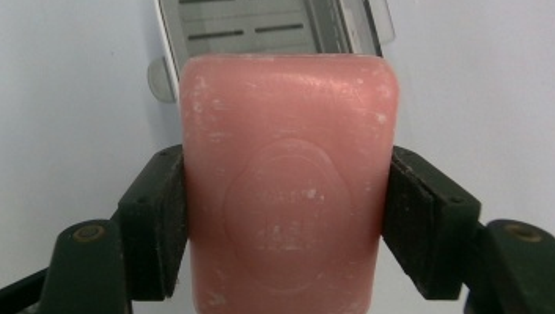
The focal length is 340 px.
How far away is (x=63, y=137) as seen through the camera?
172 millimetres

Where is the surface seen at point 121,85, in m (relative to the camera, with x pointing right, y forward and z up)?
(-0.083, 0.177, 0.038)

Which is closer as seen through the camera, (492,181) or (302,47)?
(302,47)

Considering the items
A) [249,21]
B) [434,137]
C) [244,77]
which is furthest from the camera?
[434,137]

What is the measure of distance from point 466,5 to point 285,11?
4.62 inches

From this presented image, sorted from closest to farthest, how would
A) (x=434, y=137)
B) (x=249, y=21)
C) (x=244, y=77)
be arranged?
(x=244, y=77), (x=249, y=21), (x=434, y=137)

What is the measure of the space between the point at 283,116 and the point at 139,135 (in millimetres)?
125

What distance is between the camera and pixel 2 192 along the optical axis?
0.546 feet

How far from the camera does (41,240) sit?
16.9 cm

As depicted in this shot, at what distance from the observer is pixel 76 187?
6.78 inches

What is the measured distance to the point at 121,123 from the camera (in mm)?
177

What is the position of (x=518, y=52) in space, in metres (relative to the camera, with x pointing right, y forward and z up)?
(0.145, 0.214, 0.063)

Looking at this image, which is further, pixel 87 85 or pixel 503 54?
pixel 503 54

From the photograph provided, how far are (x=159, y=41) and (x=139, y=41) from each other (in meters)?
0.011

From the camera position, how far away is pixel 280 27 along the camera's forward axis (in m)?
0.168

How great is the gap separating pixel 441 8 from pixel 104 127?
204 mm

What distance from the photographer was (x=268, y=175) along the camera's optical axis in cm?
8.0

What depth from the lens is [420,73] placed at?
0.204 metres

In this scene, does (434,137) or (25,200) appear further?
(434,137)

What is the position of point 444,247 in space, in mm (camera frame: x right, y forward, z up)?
(34, 72, -18)

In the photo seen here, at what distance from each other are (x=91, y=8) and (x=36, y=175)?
9.3cm

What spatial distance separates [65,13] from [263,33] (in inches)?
4.24

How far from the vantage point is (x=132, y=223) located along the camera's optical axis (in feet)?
0.214
